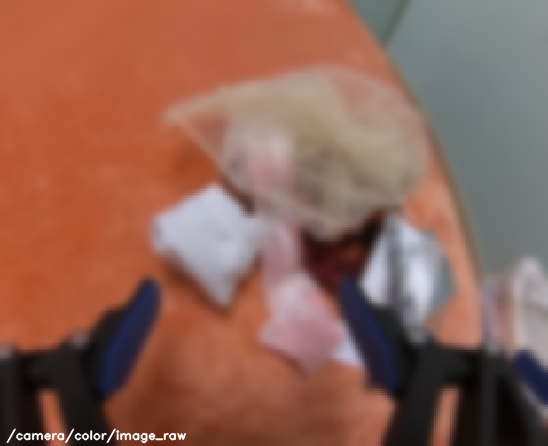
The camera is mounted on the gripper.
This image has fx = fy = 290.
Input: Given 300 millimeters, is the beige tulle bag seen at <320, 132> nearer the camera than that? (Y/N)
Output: Y
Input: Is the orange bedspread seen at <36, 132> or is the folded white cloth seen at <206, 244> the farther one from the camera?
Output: the orange bedspread
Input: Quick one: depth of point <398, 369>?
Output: 67 millimeters
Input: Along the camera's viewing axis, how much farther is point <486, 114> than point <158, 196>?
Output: 755 millimeters
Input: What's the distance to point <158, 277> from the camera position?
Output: 171 millimeters
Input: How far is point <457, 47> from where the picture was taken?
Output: 1052 millimeters
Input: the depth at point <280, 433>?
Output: 150 millimeters
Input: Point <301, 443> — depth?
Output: 149 millimeters
